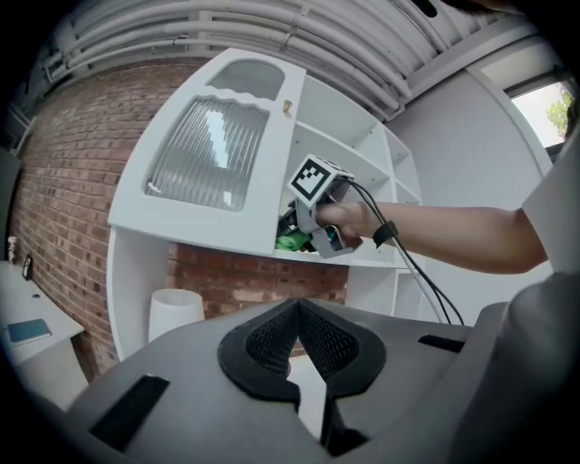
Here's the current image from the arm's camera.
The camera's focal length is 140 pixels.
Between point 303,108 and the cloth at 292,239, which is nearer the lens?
the cloth at 292,239
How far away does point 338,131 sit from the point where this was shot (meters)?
approximately 0.580 meters
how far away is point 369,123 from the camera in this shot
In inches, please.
approximately 19.7 inches
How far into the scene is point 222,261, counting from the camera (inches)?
approximately 18.8 inches
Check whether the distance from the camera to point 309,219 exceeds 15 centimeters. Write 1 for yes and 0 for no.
1
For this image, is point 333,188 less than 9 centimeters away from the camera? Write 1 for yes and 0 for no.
0
